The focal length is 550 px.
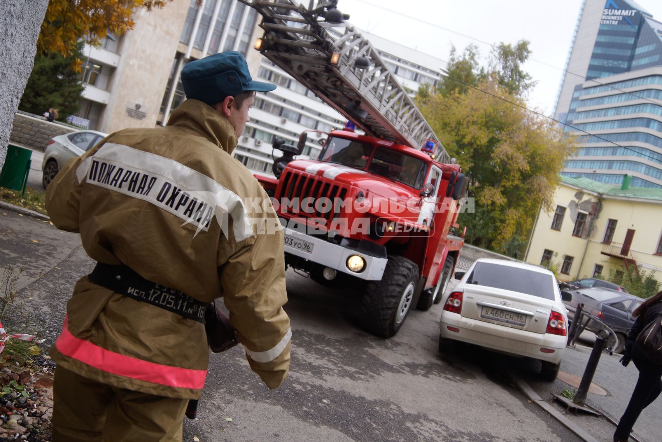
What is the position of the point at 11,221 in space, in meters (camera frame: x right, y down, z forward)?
(-4.20, 0.00, 7.14)

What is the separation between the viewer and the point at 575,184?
4077cm

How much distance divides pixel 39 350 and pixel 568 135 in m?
33.7

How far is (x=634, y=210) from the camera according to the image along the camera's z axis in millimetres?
39733

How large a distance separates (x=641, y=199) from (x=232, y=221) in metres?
43.2

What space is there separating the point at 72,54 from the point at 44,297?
627 centimetres

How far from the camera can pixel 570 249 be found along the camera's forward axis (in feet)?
137

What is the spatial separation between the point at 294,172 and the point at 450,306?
2544mm

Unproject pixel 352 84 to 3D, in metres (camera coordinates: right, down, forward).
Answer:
(0.29, -1.78, 7.12)

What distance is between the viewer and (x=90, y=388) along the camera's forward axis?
1.87 meters

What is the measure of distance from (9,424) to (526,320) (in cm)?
529

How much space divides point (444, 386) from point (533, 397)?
1.17 m

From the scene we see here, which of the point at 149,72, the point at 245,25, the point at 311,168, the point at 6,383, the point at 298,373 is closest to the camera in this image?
the point at 6,383

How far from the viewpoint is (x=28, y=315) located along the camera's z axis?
413 centimetres

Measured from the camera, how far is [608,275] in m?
40.1

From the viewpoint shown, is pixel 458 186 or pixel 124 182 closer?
pixel 124 182

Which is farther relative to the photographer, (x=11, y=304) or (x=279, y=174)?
(x=279, y=174)

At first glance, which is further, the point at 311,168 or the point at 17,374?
the point at 311,168

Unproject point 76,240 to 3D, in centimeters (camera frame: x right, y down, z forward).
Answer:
(-348, 27, 743)

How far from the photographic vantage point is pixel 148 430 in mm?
1809

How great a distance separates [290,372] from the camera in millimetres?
4871

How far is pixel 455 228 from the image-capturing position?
11.9m

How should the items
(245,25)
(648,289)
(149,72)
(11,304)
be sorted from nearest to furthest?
(11,304) < (648,289) < (149,72) < (245,25)
